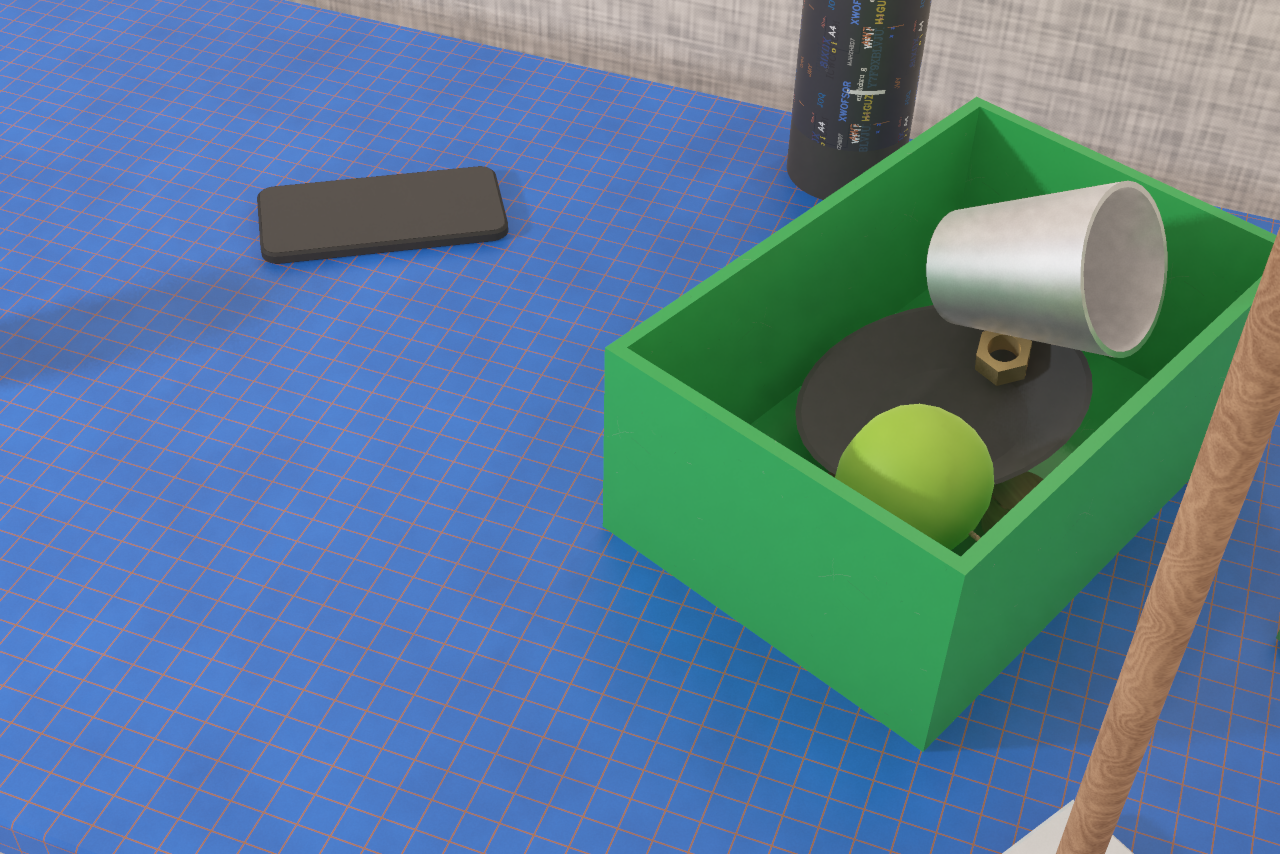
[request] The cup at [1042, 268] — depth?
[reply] In this image, the depth of the cup at [1042, 268] is roughly 781 millimeters.
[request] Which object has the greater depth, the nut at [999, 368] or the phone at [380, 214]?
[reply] Comparing the phone at [380, 214] and the nut at [999, 368], the more distant object is the phone.
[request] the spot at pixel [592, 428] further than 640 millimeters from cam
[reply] Yes
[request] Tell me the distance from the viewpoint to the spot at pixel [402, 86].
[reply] Relative to the camera, the spot at pixel [402, 86] sits at a depth of 1139 millimeters.
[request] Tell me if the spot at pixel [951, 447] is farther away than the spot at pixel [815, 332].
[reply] No
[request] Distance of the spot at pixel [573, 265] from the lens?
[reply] The distance between the camera and the spot at pixel [573, 265] comes out to 999 millimeters.
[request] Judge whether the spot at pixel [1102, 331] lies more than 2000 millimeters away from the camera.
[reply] No
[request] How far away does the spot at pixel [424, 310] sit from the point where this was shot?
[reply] The distance between the lens and the spot at pixel [424, 310] is 965 millimeters.
